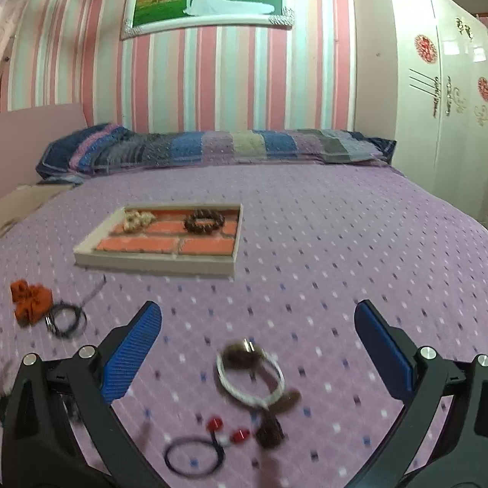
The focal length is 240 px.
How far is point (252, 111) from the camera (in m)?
1.622
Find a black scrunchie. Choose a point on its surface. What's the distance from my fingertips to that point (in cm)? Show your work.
Where the fingertips would meet: at (256, 302), depth ≈ 12.9 cm
Black scrunchie: at (214, 215), depth ≈ 56.2 cm
Forward = object depth - fingertip depth = 56.2 - 12.9 = 43.3 cm
Right of the fingertips ≈ -9.9 cm
Down from the fingertips ≈ -8.8 cm
Distance = sqrt(forward^2 + right^2 + down^2) = sqrt(43.3^2 + (-9.9)^2 + (-8.8)^2) = 45.3 cm
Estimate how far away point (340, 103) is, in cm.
160.8
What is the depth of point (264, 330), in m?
0.284
